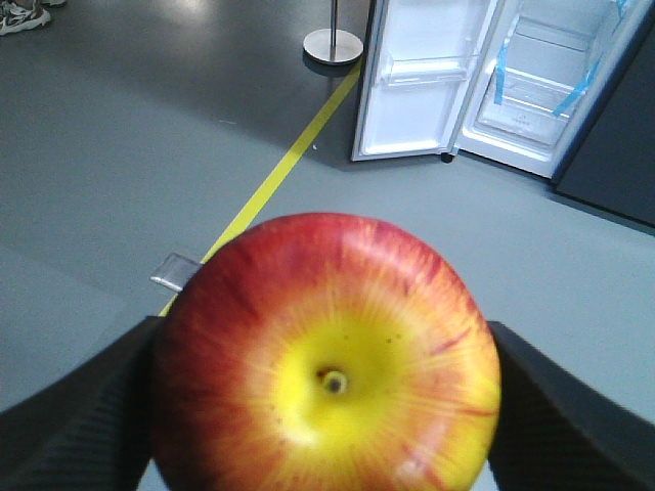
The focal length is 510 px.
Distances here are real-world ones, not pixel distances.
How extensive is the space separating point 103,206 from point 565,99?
1.554 meters

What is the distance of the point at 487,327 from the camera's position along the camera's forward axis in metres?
0.111

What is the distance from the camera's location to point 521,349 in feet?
0.357

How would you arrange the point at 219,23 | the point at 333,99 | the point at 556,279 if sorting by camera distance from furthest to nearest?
the point at 219,23 → the point at 333,99 → the point at 556,279

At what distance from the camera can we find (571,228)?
1725 mm

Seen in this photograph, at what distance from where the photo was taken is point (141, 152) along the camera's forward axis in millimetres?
1841

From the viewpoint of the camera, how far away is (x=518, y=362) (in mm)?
101

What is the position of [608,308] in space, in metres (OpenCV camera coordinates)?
(0.847, 0.235, 1.526)

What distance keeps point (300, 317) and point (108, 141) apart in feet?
6.479

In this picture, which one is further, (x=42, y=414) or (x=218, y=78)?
(x=218, y=78)

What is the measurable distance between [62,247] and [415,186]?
1168 millimetres

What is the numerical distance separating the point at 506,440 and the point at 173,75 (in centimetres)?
228.3

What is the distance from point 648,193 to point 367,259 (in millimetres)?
1878

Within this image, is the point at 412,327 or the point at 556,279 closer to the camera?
the point at 412,327

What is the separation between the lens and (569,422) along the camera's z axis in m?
0.081

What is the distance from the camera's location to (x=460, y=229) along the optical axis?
1689 mm

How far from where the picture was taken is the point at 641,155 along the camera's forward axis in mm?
1574

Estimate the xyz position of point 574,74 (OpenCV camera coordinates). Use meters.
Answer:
(0.864, -0.545, 1.767)

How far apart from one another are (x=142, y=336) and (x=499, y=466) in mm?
81

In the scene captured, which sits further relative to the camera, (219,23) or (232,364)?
(219,23)

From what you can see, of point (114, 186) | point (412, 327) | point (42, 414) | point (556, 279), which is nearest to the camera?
point (42, 414)

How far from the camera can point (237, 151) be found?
73.76 inches

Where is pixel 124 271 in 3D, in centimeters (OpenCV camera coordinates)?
(-59.9, 12.3, 150.7)
